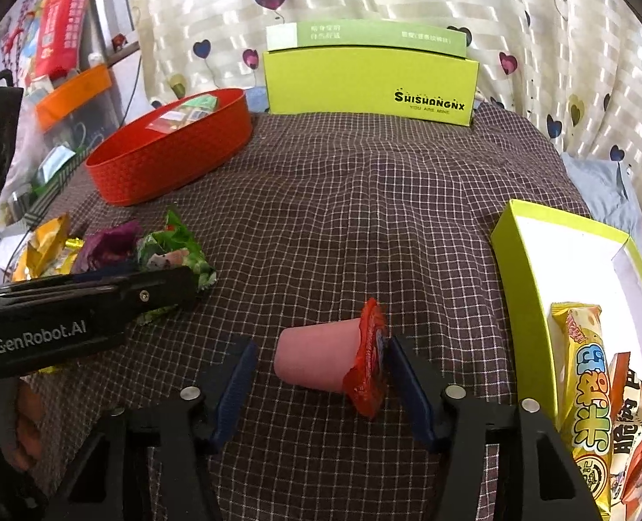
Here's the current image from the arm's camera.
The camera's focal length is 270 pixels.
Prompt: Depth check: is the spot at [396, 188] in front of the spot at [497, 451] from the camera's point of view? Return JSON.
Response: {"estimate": false}

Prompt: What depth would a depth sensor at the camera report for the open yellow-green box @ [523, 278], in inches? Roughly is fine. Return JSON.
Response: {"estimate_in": 4}

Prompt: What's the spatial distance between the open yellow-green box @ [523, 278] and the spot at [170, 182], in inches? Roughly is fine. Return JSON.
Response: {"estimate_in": 11}

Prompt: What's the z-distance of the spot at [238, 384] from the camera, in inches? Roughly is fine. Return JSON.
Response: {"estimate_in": 3}

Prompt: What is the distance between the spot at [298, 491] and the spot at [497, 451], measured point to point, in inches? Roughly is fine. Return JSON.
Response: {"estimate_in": 4}

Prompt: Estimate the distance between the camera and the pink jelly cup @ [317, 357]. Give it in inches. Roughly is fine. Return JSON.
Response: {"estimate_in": 4}

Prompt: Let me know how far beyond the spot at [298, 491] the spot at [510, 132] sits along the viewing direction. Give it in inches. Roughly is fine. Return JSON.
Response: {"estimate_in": 7}

